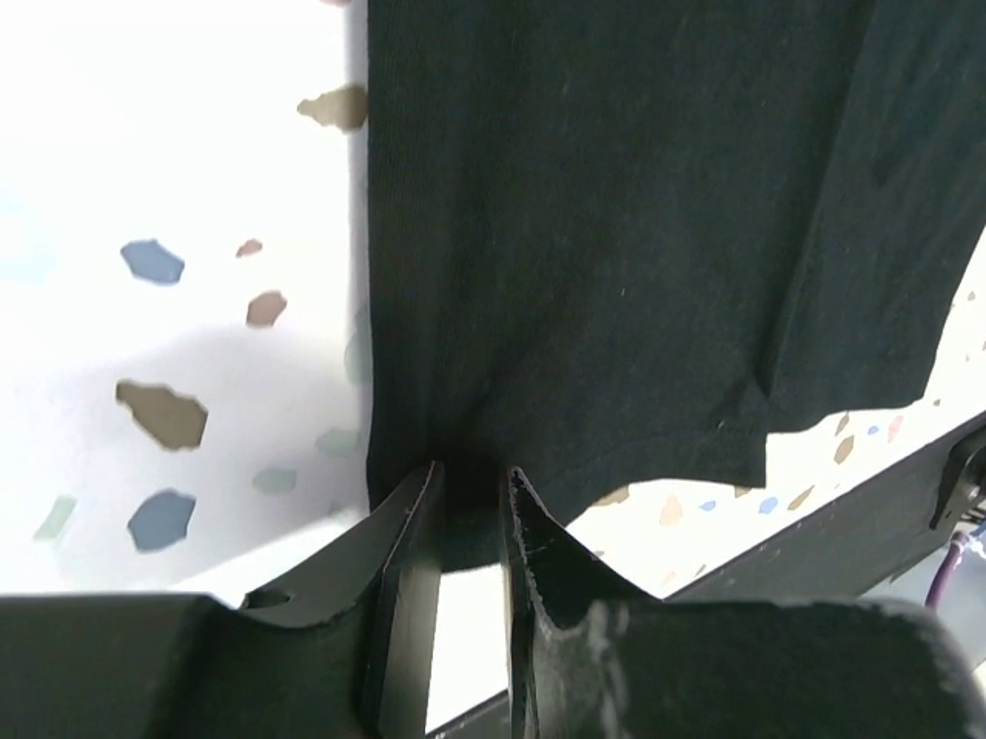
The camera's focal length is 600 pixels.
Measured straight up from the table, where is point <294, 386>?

0.0cm.

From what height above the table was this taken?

11.4cm.

